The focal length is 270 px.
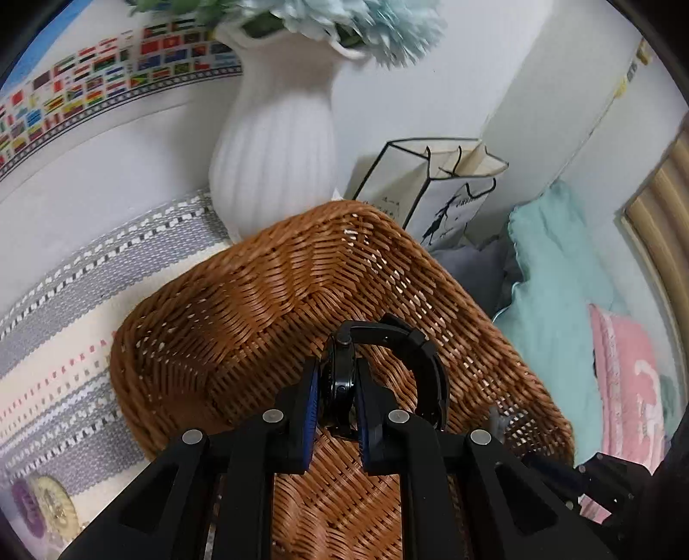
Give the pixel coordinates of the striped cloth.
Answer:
(56,345)

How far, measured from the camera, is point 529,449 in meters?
0.148

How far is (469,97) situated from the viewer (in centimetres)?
33.9

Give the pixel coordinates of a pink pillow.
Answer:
[625, 379]

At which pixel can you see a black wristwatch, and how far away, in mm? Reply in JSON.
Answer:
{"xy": [416, 345], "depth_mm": 129}

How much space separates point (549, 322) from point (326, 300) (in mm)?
243

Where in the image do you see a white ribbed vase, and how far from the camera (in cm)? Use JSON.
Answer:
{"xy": [276, 164], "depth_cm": 13.3}

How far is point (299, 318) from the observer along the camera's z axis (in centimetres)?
18.3

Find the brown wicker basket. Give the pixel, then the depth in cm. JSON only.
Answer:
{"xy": [241, 310], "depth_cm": 15.1}

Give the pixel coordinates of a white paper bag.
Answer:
(439, 203)

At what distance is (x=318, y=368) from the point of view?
0.111 m

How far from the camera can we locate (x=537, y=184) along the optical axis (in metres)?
0.451

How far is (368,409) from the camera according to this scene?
0.084 metres

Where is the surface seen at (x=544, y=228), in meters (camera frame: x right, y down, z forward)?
(0.458, -0.147, 0.448)

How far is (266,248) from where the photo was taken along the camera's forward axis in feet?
0.457

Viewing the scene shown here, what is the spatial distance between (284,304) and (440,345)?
11.2 centimetres

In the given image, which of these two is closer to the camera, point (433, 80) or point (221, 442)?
point (221, 442)

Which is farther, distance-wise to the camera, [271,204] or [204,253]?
[204,253]

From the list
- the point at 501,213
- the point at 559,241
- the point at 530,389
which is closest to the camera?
the point at 530,389

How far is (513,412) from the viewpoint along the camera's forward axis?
15.4 cm

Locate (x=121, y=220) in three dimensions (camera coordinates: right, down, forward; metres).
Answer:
(-0.199, -0.067, 0.176)

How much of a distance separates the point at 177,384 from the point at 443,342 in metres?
0.171

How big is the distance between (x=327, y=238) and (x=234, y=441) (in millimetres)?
137
